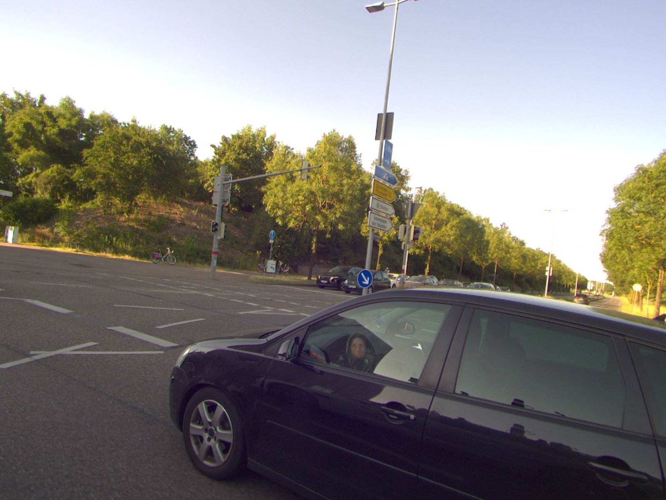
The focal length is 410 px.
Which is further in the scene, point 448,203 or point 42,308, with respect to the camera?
point 448,203

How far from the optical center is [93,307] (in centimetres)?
845

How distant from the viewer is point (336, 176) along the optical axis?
31743 mm

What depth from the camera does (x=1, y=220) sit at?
3468cm

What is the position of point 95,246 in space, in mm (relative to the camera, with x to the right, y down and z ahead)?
(-17405, -208, 30026)

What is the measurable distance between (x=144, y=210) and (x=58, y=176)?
12.0m

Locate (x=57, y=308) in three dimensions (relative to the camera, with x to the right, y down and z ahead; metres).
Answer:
(-5.30, 1.08, 7.86)

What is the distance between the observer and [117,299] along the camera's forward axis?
32.6ft

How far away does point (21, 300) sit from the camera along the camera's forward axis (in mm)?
8329

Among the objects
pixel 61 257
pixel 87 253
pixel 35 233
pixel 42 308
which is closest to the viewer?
pixel 42 308

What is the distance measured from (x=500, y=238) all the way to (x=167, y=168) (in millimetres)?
51631

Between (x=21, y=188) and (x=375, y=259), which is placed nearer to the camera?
(x=21, y=188)

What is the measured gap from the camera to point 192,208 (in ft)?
138

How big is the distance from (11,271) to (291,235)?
2699 centimetres

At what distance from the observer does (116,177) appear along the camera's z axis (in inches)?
1328

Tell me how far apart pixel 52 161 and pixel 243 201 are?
20.8 m

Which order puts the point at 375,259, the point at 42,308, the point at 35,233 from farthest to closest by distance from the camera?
the point at 375,259
the point at 35,233
the point at 42,308

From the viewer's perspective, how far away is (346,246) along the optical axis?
52.8 m

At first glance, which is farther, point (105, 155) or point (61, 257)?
point (105, 155)

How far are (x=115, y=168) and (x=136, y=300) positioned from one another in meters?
27.6

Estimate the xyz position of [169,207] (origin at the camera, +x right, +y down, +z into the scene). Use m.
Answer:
(-15.62, -3.87, 39.39)

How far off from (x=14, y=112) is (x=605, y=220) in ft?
196

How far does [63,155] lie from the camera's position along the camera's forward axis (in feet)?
149
